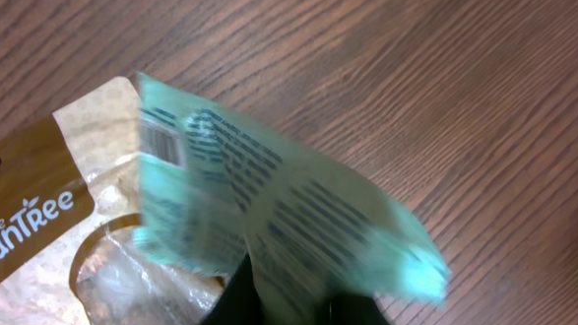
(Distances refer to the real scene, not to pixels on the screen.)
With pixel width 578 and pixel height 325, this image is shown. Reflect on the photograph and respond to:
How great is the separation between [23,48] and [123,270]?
0.135m

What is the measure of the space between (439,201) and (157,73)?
196mm

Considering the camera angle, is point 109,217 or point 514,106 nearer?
point 109,217

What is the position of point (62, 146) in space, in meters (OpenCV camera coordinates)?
(-0.124, -0.009, 0.172)

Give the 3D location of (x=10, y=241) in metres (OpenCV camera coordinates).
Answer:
(-0.141, 0.040, 0.158)

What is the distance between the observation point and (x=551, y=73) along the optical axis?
0.216 metres

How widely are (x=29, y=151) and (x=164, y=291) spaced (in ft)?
0.352

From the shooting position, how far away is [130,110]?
7.15 inches

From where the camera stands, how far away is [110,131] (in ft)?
0.583

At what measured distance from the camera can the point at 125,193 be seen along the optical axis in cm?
16.9

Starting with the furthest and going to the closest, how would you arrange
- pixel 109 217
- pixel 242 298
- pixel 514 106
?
pixel 514 106, pixel 109 217, pixel 242 298

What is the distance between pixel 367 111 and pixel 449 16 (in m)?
0.080

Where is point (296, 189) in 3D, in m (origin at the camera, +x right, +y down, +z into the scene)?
(0.002, 0.007, 0.084)

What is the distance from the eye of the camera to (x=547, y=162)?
223mm

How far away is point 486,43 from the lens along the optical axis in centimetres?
20.7

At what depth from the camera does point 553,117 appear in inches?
8.64

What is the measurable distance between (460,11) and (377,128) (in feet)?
0.300

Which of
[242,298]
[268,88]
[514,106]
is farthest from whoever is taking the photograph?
[514,106]

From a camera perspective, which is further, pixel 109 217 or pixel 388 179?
pixel 388 179

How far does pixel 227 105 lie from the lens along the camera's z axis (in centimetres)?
19.0

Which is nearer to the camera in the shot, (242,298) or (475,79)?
(242,298)

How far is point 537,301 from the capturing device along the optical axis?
9.19 inches
